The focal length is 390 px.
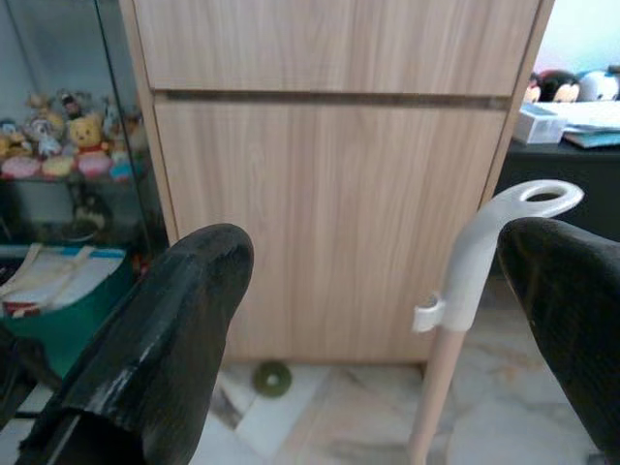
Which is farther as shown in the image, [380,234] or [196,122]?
[380,234]

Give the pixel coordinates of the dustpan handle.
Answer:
(455, 300)

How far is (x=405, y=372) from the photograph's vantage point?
3.290 feet

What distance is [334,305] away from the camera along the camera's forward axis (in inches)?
32.87

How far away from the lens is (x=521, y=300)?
3.62 inches

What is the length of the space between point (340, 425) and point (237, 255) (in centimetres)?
91.1

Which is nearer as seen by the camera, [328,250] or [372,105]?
[372,105]

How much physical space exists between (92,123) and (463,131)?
0.850 metres

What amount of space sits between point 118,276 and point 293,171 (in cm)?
54.7

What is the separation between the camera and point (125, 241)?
1035 mm

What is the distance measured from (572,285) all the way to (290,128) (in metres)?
0.586

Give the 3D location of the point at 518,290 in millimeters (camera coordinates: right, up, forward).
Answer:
(49, -15, 93)

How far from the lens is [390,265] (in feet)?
2.566

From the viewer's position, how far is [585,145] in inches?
34.25

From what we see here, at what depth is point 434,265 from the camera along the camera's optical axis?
0.785 metres

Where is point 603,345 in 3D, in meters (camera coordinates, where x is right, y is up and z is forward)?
(0.049, -0.020, 0.066)

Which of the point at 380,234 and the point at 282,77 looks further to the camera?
the point at 380,234

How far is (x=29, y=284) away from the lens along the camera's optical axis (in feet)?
2.900
